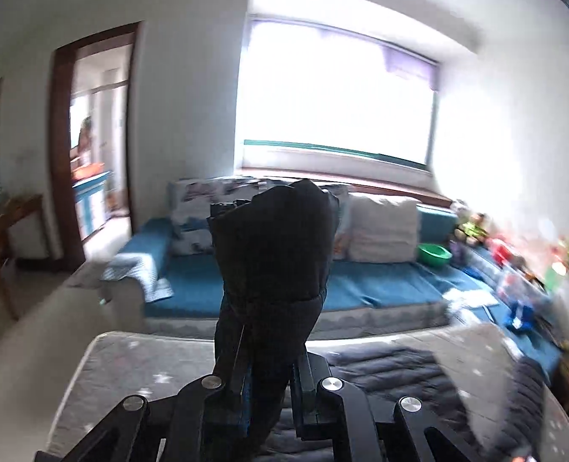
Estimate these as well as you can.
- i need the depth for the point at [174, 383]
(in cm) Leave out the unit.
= 48.8
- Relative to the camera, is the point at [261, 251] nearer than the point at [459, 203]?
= Yes
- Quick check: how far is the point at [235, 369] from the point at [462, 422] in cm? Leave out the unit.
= 65.9
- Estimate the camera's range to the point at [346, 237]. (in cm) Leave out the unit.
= 184.1
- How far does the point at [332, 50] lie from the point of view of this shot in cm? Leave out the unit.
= 239.6
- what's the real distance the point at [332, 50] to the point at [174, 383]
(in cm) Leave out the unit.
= 315.3
